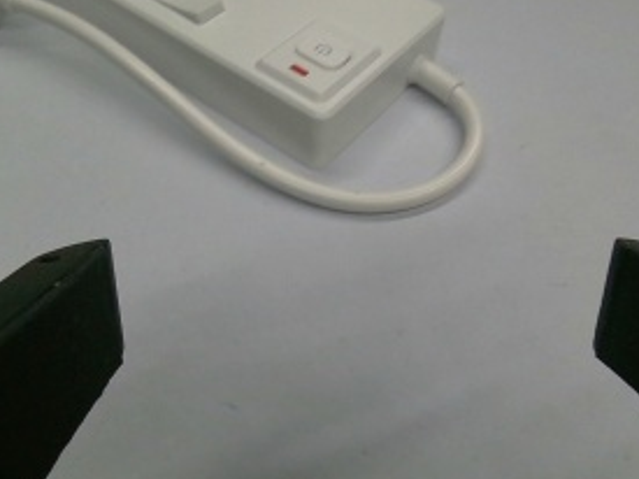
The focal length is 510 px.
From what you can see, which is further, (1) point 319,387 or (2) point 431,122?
(2) point 431,122

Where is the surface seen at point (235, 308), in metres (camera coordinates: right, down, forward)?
(-0.024, 0.020, 0.146)

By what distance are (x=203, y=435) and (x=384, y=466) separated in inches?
1.82

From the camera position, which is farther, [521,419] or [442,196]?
[442,196]

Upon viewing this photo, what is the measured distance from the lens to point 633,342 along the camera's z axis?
83mm

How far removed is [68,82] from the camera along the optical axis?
194 millimetres

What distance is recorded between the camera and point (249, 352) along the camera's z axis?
13.9cm

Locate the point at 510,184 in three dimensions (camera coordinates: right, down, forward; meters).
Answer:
(0.069, -0.020, 0.182)

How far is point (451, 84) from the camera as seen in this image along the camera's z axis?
0.193m

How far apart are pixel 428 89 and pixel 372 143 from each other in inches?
1.36

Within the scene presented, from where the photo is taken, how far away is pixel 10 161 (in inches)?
6.73

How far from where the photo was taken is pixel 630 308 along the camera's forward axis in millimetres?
84

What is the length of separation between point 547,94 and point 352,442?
0.166m

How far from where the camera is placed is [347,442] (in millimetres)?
127

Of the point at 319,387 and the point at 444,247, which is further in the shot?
the point at 444,247

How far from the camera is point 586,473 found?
0.128 metres

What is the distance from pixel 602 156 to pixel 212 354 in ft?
0.534

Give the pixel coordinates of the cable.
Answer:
(391, 201)

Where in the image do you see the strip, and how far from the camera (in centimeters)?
[298,54], 17.3 centimeters
